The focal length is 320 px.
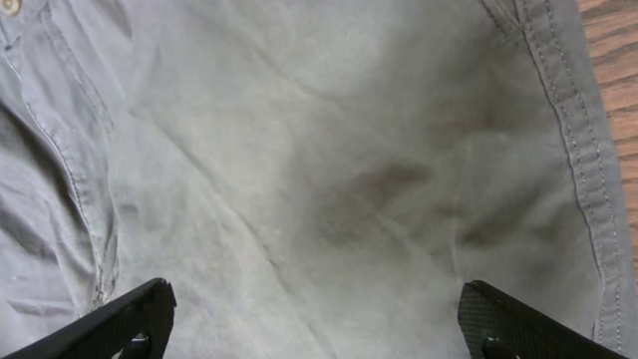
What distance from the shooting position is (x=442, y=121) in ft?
0.463

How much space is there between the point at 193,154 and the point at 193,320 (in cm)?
12.8

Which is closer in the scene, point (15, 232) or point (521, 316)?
point (521, 316)

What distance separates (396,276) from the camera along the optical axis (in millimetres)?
172

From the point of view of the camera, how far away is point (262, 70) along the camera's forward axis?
15.8 centimetres

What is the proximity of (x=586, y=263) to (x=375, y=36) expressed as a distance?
0.449ft

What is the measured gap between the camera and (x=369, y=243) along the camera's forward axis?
17.1cm

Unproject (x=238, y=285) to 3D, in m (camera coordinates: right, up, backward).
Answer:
(-0.050, -0.070, -0.208)

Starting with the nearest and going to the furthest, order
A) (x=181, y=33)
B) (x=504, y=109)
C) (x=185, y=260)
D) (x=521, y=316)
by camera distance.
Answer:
1. (x=521, y=316)
2. (x=504, y=109)
3. (x=181, y=33)
4. (x=185, y=260)

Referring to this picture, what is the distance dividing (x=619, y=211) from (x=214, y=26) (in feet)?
0.648

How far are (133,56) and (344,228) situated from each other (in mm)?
150

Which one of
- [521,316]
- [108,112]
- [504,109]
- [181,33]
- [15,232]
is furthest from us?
[15,232]

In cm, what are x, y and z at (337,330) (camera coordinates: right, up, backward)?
(1.3, -9.3, -19.6)

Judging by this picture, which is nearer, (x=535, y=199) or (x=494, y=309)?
(x=494, y=309)

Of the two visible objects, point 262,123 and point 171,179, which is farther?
point 171,179

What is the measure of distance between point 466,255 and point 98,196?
0.233 metres

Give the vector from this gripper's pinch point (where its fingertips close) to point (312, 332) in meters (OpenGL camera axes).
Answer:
(-0.002, -0.063, -0.108)

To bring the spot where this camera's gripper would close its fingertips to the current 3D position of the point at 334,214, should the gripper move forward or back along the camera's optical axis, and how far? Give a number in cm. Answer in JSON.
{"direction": "forward", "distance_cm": 7.7}

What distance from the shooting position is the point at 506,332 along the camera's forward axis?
0.073 metres

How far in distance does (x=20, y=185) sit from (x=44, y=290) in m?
0.100

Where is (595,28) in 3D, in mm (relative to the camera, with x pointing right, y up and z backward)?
(101, 54, -116)

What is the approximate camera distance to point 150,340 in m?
0.083

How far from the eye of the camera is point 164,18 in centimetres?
16.4

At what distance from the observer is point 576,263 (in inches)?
5.65

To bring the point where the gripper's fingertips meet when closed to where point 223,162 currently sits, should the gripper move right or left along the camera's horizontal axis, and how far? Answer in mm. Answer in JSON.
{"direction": "left", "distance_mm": 52}

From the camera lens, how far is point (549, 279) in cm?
14.9

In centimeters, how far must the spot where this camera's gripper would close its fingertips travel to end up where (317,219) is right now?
8.2
